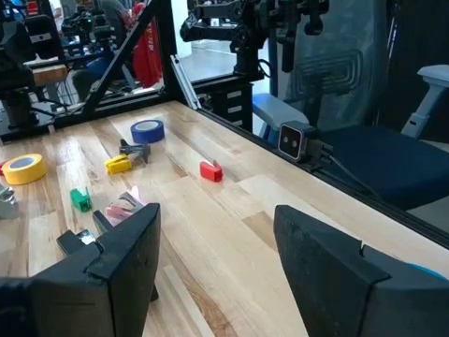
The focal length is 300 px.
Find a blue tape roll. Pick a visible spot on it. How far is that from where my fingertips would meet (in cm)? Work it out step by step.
Where the fingertips would meet: at (221, 224), depth ≈ 11.0 cm
Blue tape roll: at (148, 129), depth ≈ 56.6 cm
Ahead = object depth − fingertip depth = 56.6 − 11.0 = 45.6 cm
Right of the fingertips ≈ -9.4 cm
Down from the fingertips ≈ -9.7 cm
Distance = √(ahead² + right² + down²) = √(45.6² + (-9.4)² + (-9.7)²) = 47.6 cm
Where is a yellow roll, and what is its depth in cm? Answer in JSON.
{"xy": [25, 168], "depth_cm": 47.4}
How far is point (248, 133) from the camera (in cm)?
56.0
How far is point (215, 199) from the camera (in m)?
0.388
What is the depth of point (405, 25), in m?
1.469
